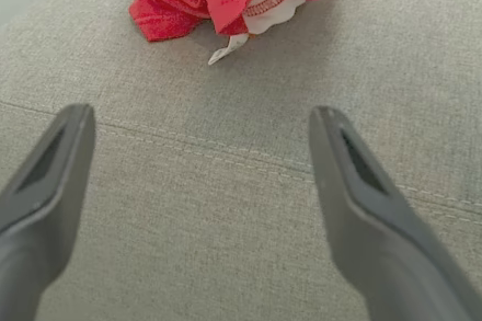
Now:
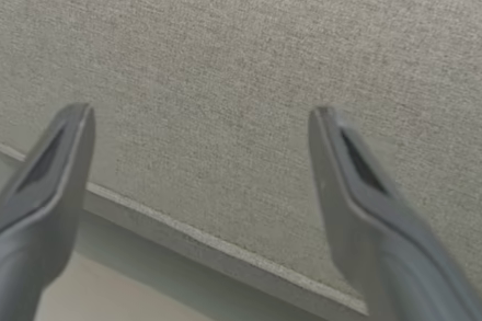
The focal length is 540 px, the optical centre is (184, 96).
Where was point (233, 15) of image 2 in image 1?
[166, 233]
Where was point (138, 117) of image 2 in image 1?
[108, 306]
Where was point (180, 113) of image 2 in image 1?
[140, 304]
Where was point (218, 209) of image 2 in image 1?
out of view
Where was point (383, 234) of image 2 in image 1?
on the gripper
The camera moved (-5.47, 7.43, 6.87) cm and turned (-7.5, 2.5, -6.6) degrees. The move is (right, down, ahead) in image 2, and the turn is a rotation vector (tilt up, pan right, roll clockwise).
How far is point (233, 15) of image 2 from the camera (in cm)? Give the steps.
Match in image 1: (166, 233)
Lens distortion: small
With the camera's turn undone = (166, 233) rotated by (7.5, -2.5, 6.6) degrees = (132, 156)
Disparity in y = 156 - 15 = 141 px
Pixels from centre = 156 - 96 = 60 px
Depth = (focal length · move down - pixels from centre · move ahead) / disparity = (540 · 7.43 - 60 · 6.87) / 141 = (4012.2 - 412.2) / 141 = 3600 / 141 = 25.5 cm
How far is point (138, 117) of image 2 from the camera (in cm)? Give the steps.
Match in image 1: (108, 306)
Lens distortion: small
With the camera's turn undone = (108, 306) rotated by (7.5, -2.5, 6.6) degrees = (68, 219)
Disparity in y = 219 - 117 = 102 px
Pixels from centre = 219 - 96 = 123 px
Depth = (focal length · move down - pixels from centre · move ahead) / disparity = (540 · 7.43 - 123 · 6.87) / 102 = (4012.2 - 845.01) / 102 = 3167.19 / 102 = 31.1 cm
